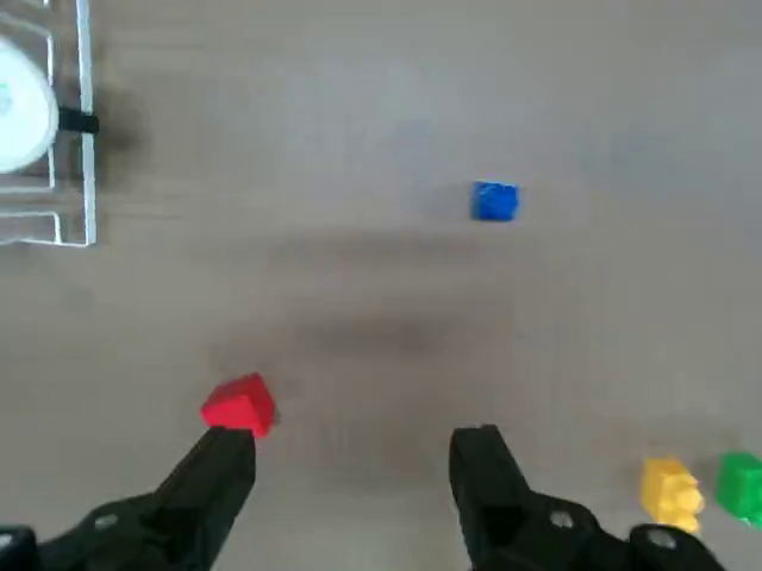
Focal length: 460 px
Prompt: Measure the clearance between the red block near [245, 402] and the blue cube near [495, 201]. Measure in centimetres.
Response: ~25.9 centimeters

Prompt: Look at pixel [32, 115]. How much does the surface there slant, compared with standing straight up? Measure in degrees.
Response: ~67°

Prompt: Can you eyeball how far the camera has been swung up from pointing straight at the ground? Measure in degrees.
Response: ~13°

